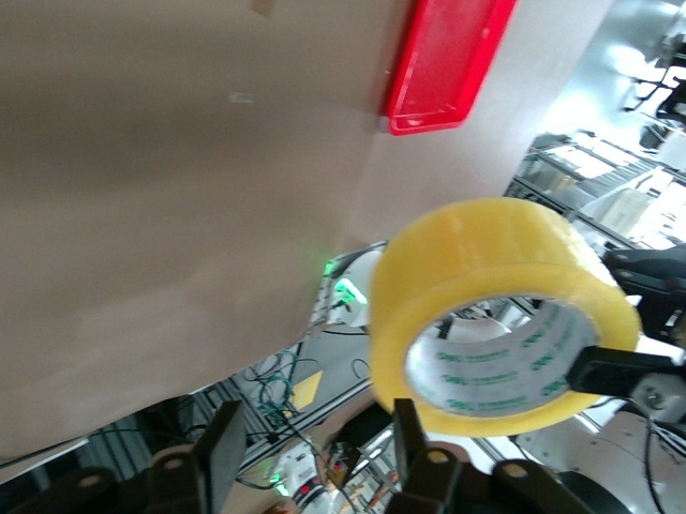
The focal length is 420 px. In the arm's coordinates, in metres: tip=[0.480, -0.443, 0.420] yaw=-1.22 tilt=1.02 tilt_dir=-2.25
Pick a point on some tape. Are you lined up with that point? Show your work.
Tape: pixel (472, 258)
Where the gripper would land if it went straight down: (24, 49)
Error right in the image ≈ 0.129 m
Error up in the image ≈ -0.025 m
Image right, in the arm's axes = (cos(yaw), sin(yaw)) = (cos(-1.22), sin(-1.22)) = (0.344, -0.939)
Image up, in the arm's axes = (-sin(yaw), cos(yaw)) = (0.939, 0.344)
Move = error right * image right + error up * image up = 0.129 * (0.344, -0.939) + (-0.025) * (0.939, 0.344) = (0.021, -0.130) m
Target = tip + move = (0.480, -0.443) + (0.021, -0.130) = (0.501, -0.573) m
Length of the move = sqrt(0.021^2 + (-0.130)^2) = 0.132 m
Lined up (within 0.02 m)? 0.132 >= 0.02, so no
